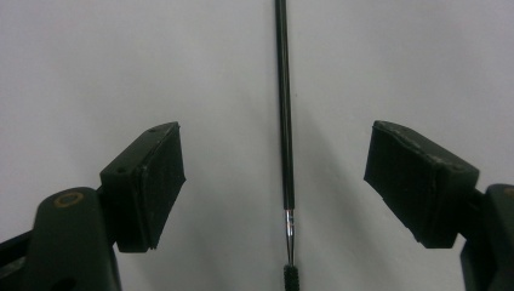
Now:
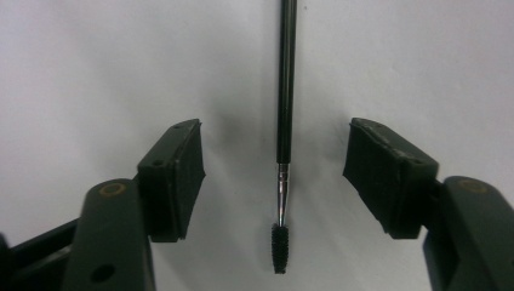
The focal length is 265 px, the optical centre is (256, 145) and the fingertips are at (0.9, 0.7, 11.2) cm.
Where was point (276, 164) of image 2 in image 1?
[282, 210]
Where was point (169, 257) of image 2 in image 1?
out of view
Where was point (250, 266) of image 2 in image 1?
out of view
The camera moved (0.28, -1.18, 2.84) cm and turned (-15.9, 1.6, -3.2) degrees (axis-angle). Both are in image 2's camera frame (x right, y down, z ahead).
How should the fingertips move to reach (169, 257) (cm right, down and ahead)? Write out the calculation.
Same point in image 1: out of view, so can't triangulate
Depth by eye: about 12.9 cm
Right of the camera = (x - centre x) * depth / focal length = (169 - 256) * 12.9 / 265 = -4.2 cm
Down from the camera = (y - centre y) * depth / focal length = (257 - 145) * 12.9 / 265 = 5.5 cm
Offset = (right, down, depth) - fingertips = (-4.2, 5.5, 12.9) - (0.9, 0.7, 11.2) = (-5.1, 4.8, 1.7) cm
If I closed now, would that point be between the fingertips? no
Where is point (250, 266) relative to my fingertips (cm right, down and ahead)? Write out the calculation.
Same point in image 1: out of view, so can't triangulate
Depth by eye: about 12.7 cm
Right of the camera = (x - centre x) * depth / focal length = (250 - 256) * 12.7 / 265 = -0.3 cm
Down from the camera = (y - centre y) * depth / focal length = (266 - 145) * 12.7 / 265 = 5.8 cm
Offset = (right, down, depth) - fingertips = (-0.3, 5.8, 12.7) - (0.9, 0.7, 11.2) = (-1.2, 5.1, 1.5) cm
If I closed now, would that point be between the fingertips? no
